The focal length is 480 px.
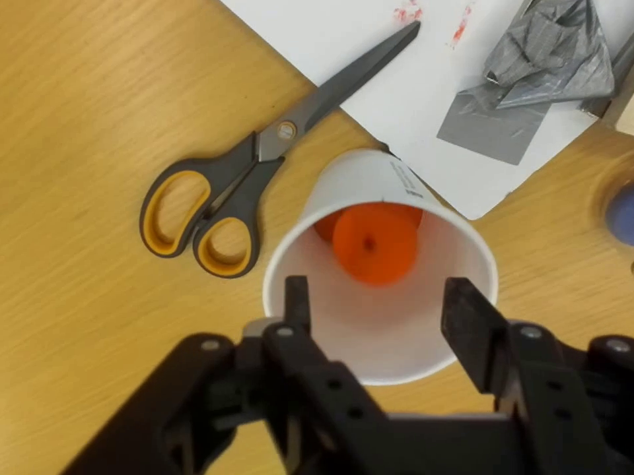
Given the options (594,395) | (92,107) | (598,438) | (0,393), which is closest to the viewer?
(598,438)

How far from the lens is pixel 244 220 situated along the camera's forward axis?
28.8 cm

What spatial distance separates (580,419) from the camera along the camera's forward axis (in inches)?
3.51

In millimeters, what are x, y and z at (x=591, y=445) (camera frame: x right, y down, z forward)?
(44, 34, 81)

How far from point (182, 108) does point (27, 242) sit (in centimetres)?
14.9

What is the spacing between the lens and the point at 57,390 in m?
0.378

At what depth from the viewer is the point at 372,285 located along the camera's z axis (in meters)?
0.262

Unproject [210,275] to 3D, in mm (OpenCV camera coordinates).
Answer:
(-71, 25, 319)

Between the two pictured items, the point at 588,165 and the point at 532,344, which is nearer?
the point at 532,344

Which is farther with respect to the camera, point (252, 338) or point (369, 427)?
point (252, 338)

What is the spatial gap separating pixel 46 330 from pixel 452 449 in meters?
0.347

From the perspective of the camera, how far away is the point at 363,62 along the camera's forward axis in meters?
0.245

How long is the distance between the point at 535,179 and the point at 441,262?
0.299 ft

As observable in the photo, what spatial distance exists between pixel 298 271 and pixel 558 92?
14.8cm

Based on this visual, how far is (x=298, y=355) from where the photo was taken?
0.370ft

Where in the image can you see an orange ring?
[375, 245]

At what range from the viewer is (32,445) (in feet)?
1.348

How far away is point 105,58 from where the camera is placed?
25.8cm
